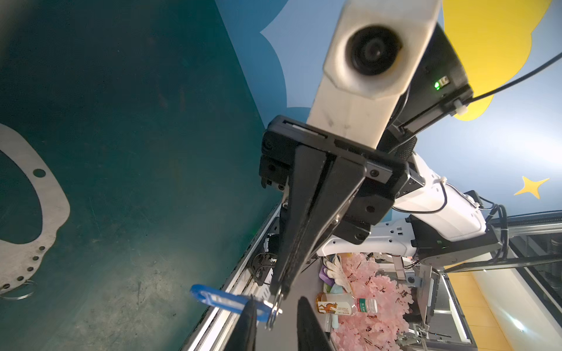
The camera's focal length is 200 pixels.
Input: Please report the distance between the lens and point (390, 189). Give it in m. Answer in a sentence.
Output: Relative to the camera, point (390, 189) sits at a depth of 0.135 m.
Input: Need depth of point (272, 229) from the camera. Give it in m. Answer in a sentence.
Output: Relative to the camera, point (272, 229) sits at a depth of 0.563 m.
Input: Give the depth of point (89, 143) relative to the camera. Give it in m. Answer in a sentence.
Output: From the viewpoint of this photo, point (89, 143) is 0.249 m away.
Input: Tell me the distance from the camera to point (187, 170). Give it in m. Tell me briefly.
Output: The distance between the lens and point (187, 170) is 0.368 m.
Input: Given 1 m, is point (305, 24) nearer the camera than that?
Output: yes
Input: Camera-to-point (232, 160) range, in m? Tell me briefly.
Output: The camera sees point (232, 160) at a depth of 0.486 m.
Input: Give the depth of point (458, 227) relative to the camera. Give it in m. Tell me briefly.
Output: The camera is separated from point (458, 227) by 0.316 m.
